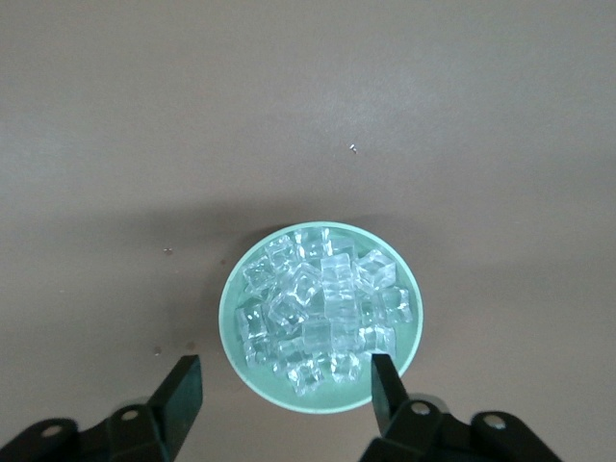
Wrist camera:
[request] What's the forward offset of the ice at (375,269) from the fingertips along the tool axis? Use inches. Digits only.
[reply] 3
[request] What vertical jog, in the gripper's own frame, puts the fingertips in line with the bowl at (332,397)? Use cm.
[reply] 7 down
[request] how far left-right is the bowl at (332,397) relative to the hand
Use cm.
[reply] 3 right
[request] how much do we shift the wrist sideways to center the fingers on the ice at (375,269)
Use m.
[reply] 0.06 right
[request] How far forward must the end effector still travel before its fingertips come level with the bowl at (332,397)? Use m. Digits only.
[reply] 0.09
